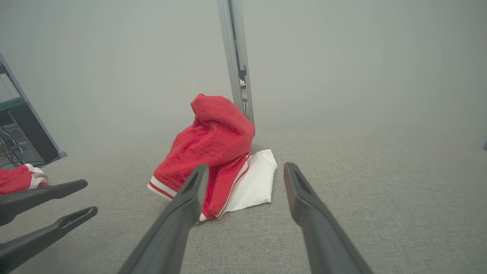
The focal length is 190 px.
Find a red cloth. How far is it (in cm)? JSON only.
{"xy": [214, 143], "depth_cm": 24.0}
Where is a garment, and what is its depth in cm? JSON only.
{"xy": [31, 176], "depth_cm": 34.3}
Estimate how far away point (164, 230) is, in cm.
6.5
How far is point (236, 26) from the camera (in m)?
0.62
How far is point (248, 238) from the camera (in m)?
0.21
